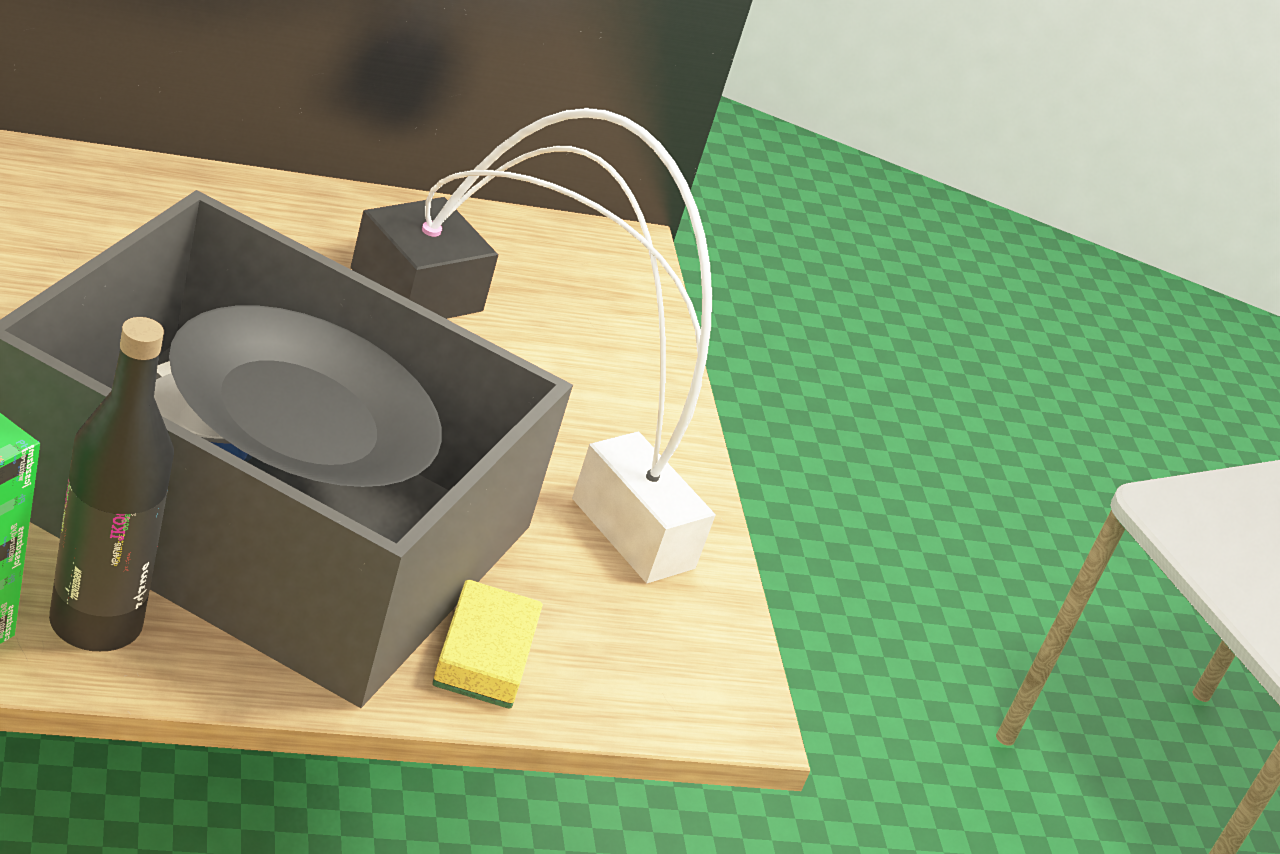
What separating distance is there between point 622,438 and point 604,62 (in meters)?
0.501

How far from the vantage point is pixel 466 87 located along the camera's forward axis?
2.412 m

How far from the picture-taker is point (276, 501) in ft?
5.865

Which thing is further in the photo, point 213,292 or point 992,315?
point 992,315

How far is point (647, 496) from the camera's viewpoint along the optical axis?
205.7cm

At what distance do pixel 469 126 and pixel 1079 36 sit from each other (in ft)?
6.740

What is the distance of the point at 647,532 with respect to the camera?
2.054 meters

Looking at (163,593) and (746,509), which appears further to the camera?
(746,509)

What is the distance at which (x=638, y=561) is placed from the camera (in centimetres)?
207.3

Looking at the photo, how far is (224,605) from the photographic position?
6.137 feet

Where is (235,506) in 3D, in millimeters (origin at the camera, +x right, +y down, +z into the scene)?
(-323, 64, 1810)

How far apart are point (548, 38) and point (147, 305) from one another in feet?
1.847

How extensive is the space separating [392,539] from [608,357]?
1.317ft

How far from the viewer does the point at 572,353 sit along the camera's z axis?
2.323 meters

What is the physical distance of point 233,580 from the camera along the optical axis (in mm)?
1852

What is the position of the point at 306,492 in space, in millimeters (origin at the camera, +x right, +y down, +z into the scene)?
(-301, 59, 2044)
